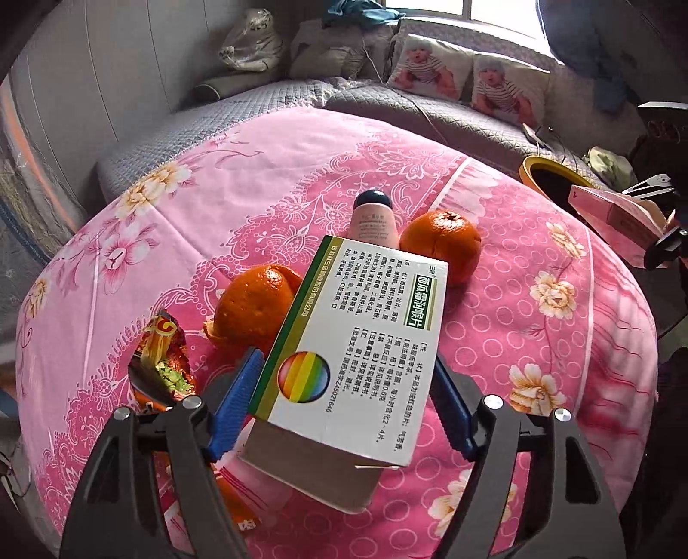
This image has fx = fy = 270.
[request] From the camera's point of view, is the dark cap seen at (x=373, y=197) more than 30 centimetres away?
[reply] no
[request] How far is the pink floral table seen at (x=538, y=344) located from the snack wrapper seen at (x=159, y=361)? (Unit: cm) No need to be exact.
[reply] 24 centimetres
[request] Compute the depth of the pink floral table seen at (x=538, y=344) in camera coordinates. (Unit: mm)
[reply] 148 millimetres
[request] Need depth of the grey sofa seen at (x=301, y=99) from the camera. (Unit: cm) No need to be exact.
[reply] 95 centimetres
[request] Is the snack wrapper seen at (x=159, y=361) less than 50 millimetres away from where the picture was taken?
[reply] no
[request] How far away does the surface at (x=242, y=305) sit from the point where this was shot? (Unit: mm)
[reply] 144 millimetres
